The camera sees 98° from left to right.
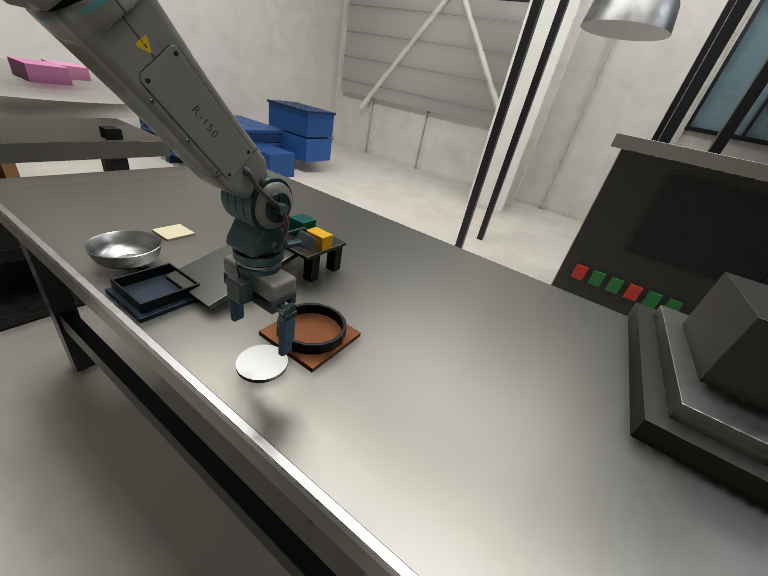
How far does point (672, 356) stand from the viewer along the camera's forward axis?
2.375 ft

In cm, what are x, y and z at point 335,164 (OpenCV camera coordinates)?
(-80.2, -204.3, 549.5)

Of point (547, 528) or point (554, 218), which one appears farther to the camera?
point (554, 218)

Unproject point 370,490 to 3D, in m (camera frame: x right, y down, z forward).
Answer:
(-0.019, 0.281, 0.460)

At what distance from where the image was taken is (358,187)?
4.578 meters

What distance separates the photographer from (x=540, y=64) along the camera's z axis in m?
2.838

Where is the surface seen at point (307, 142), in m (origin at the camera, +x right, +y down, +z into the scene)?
(-1.027, -1.953, 4.458)

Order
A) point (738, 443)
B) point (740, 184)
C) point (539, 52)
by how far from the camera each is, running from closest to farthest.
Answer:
1. point (738, 443)
2. point (740, 184)
3. point (539, 52)

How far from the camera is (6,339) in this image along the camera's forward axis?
148.2cm

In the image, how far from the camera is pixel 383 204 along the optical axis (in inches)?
162.72

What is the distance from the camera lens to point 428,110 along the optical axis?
580.5 cm

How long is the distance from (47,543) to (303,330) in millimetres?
1032

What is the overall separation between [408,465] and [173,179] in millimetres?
1416

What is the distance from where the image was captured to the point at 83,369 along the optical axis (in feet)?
4.659

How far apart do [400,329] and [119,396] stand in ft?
4.256

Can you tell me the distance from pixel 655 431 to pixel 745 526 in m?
0.156

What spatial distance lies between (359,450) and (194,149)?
44.9cm

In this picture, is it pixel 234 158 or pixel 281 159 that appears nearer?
pixel 234 158

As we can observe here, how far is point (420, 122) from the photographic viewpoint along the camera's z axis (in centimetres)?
605.7

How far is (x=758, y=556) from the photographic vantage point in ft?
1.573

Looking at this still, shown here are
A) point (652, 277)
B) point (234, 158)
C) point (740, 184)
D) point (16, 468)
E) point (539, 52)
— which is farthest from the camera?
point (539, 52)

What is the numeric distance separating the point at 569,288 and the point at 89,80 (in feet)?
9.458
